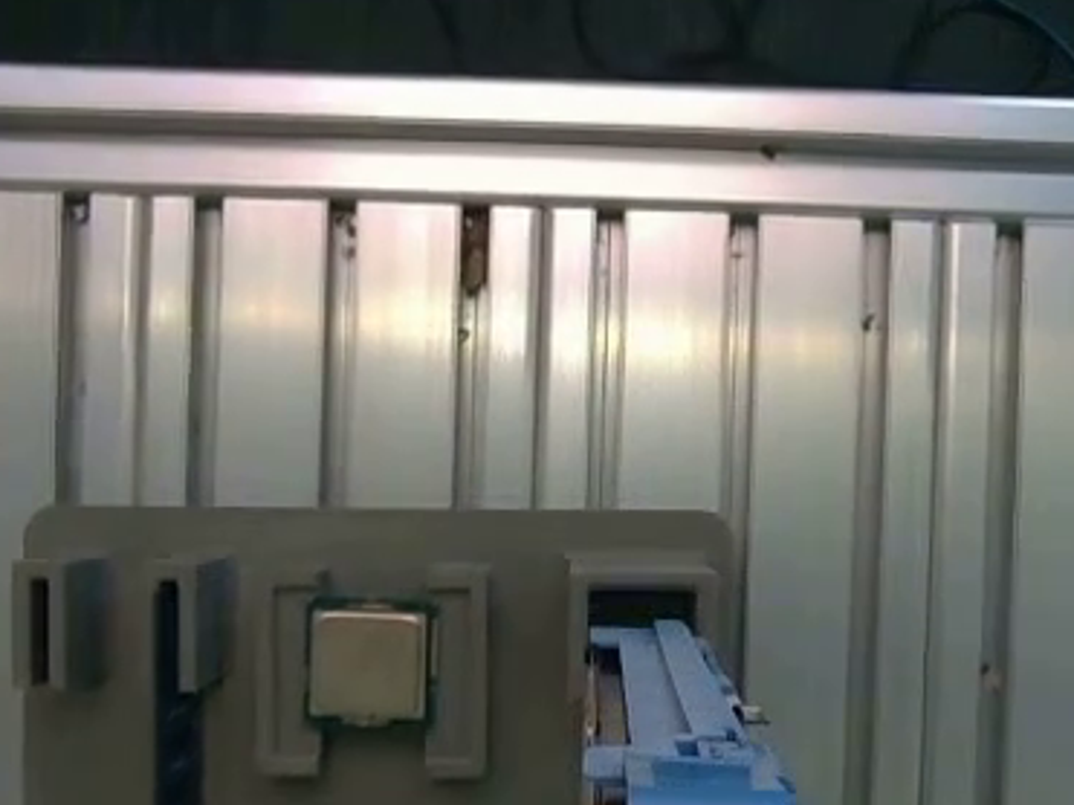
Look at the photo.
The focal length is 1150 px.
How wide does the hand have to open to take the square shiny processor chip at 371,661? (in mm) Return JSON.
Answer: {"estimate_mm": 34}
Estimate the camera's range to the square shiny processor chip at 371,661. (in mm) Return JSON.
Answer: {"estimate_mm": 321}
